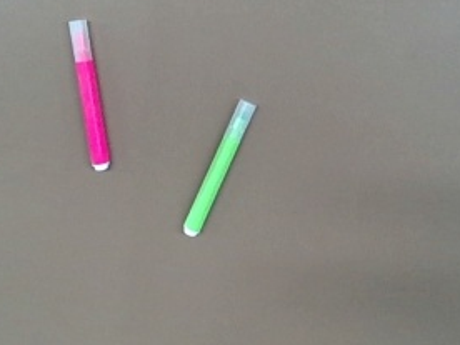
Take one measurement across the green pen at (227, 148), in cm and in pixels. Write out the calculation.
Actual size: about 13.4 cm
Edges: (188, 235), (249, 101)
Size in the image = sqrt((249 - 188)^2 + (235 - 101)^2) = 147 px
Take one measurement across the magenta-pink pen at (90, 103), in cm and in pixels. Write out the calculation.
Actual size: about 13.2 cm
Edges: (78, 21), (101, 171)
Size in the image = sqrt((101 - 78)^2 + (171 - 21)^2) = 152 px
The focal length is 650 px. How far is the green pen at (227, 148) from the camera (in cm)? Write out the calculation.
Depth = focal length * actual size / size in the image = 650 * 13.4 / 147 = 59.3 cm
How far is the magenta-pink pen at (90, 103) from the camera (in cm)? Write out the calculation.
Depth = focal length * actual size / size in the image = 650 * 13.2 / 152 = 56.4 cm
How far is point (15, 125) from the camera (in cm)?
58.2
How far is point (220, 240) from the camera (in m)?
0.600
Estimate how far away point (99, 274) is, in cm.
61.1
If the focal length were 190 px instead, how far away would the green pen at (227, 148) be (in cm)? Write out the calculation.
Depth = focal length * actual size / size in the image = 190 * 13.4 / 147 = 17.3 cm
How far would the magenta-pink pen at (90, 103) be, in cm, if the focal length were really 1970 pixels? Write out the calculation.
Depth = focal length * actual size / size in the image = 1970 * 13.2 / 152 = 171.1 cm
